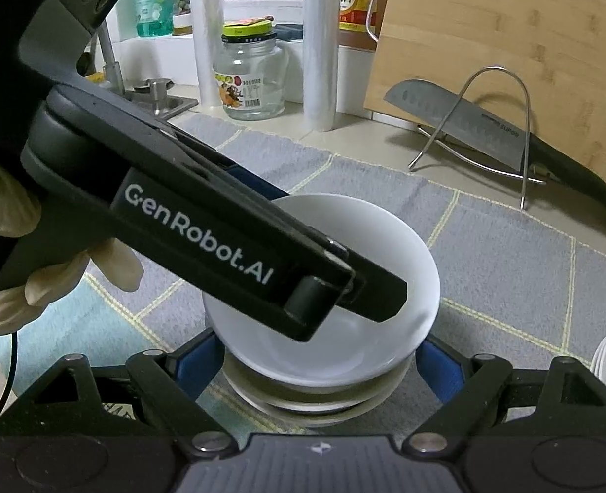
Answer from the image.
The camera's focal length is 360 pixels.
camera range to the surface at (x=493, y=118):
33.7 centimeters
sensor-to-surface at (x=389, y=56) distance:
38.5 centimeters
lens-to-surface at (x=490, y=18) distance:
30.8 centimeters
